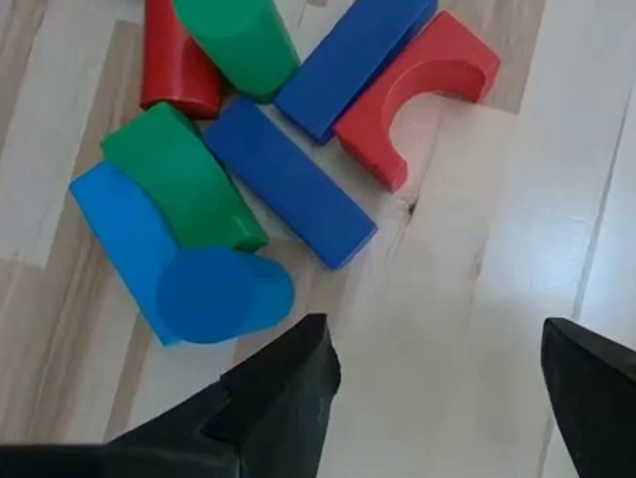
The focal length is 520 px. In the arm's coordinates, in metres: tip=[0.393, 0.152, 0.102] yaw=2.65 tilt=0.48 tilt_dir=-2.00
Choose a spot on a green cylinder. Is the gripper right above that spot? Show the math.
Green cylinder: at (224, 7)
Where the gripper would land: (429, 326)
Gap right in the picture ≈ -0.064 m
Gap up in the picture ≈ 0.098 m
Picture right, in the arm's axes = (cos(yaw), sin(yaw)) = (cos(2.65), sin(2.65)) = (-0.882, 0.472)
Picture up, in the arm's axes = (-sin(yaw), cos(yaw)) = (-0.472, -0.882)
Move = gap right × picture right + gap up × picture up = -0.064 × (-0.882, 0.472) + 0.098 × (-0.472, -0.882) = (0.010, -0.117) m
Target = tip + move = (0.393, 0.152) + (0.010, -0.117) = (0.403, 0.035) m
Length of the move = √(0.010² + (-0.117)²) = 0.117 m
Lined up (within 0.02 m)? 0.117 ≥ 0.02, so no
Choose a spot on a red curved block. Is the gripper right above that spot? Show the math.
Red curved block: at (446, 62)
Where the gripper would land: (429, 326)
Gap right in the picture ≈ 0.006 m
Gap up in the picture ≈ 0.096 m
Picture right, in the arm's axes = (cos(yaw), sin(yaw)) = (cos(2.65), sin(2.65)) = (-0.882, 0.472)
Picture up, in the arm's axes = (-sin(yaw), cos(yaw)) = (-0.472, -0.882)
Move = gap right × picture right + gap up × picture up = 0.006 × (-0.882, 0.472) + 0.096 × (-0.472, -0.882) = (-0.051, -0.082) m
Target = tip + move = (0.393, 0.152) + (-0.051, -0.082) = (0.342, 0.070) m
Length of the move = √((-0.051)² + (-0.082)²) = 0.097 m
Lined up (within 0.02 m)? 0.097 ≥ 0.02, so no
